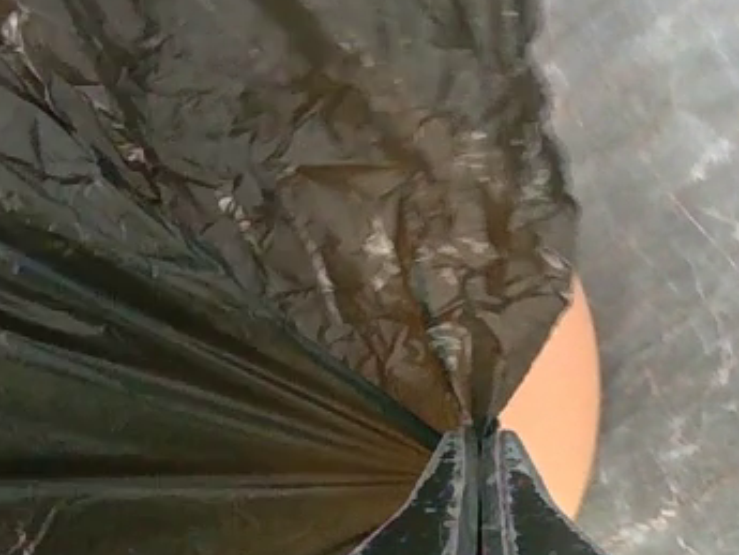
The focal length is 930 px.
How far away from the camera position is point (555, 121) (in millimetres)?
357

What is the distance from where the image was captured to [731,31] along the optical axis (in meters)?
0.321

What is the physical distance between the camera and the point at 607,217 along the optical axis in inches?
13.07

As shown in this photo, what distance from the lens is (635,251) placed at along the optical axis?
12.66 inches

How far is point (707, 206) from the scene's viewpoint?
0.309 metres

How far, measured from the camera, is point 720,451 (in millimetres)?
284

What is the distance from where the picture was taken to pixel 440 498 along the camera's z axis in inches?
4.31

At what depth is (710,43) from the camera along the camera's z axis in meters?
0.325

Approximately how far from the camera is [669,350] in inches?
11.98
